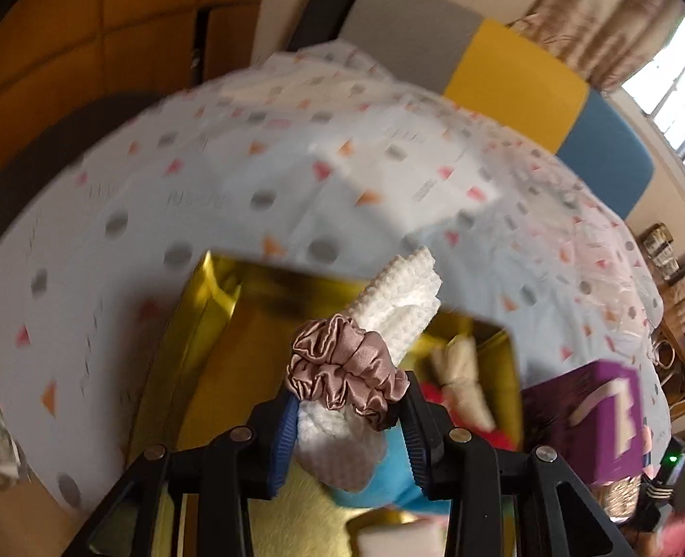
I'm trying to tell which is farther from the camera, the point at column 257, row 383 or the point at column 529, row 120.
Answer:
The point at column 529, row 120 is further away.
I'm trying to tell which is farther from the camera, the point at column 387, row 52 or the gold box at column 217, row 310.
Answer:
The point at column 387, row 52 is further away.
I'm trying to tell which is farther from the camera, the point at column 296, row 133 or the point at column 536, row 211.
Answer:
The point at column 536, row 211 is further away.
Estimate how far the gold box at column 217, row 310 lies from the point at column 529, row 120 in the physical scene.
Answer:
Straight line: 92.8 centimeters.
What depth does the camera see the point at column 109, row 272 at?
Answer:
Around 23.2 centimeters.
